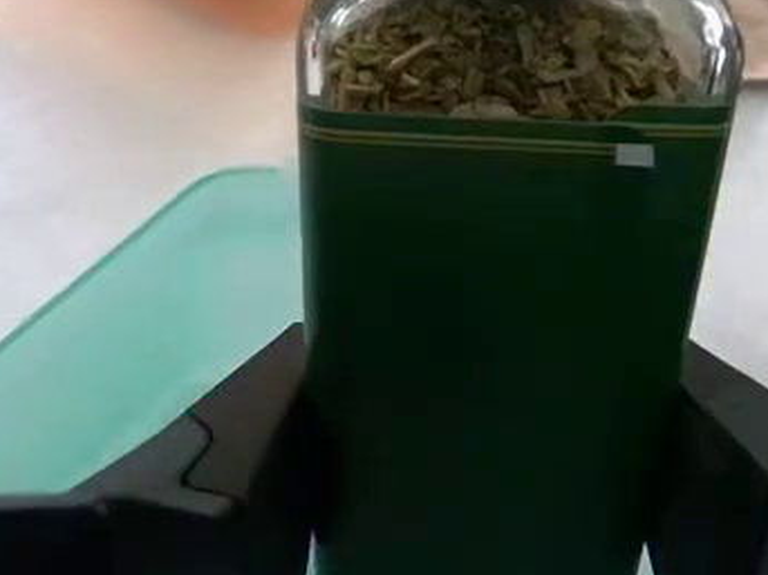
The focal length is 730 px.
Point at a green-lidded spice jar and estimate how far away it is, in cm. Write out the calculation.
Pixel: (518, 63)
Edge pixels: (303, 222), (708, 230)
Size in pixels = √((708 - 303)² + (230 - 222)²) = 405 px
Physical size ≈ 4.1 cm
Depth = focal length × physical size / size in pixels = 730 × 4.1 / 405 = 7.4 cm
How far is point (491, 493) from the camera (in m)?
0.080
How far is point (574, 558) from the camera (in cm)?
8.2
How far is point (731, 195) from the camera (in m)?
0.342
